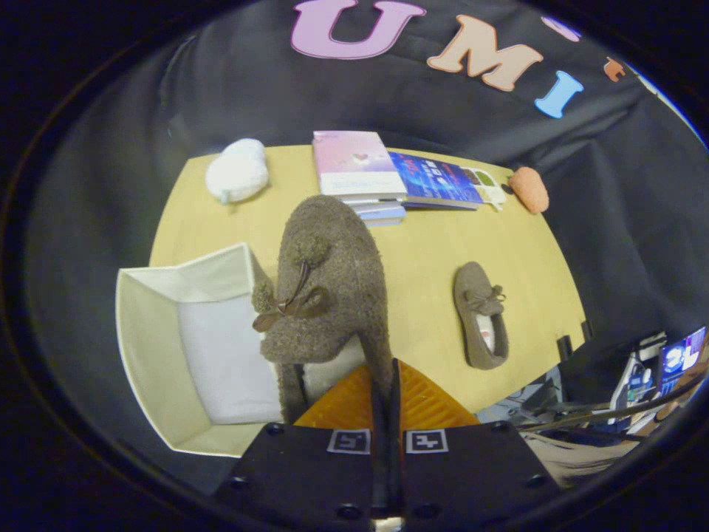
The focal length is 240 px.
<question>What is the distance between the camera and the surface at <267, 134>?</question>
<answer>roughly 0.631 metres</answer>
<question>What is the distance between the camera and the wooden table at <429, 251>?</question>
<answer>roughly 0.495 metres</answer>
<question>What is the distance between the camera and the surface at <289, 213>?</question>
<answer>roughly 0.477 metres</answer>
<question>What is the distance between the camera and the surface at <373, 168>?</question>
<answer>roughly 0.456 metres</answer>
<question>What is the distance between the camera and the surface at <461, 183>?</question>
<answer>roughly 0.574 metres</answer>
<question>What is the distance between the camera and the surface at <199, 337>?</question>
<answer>roughly 0.337 metres</answer>
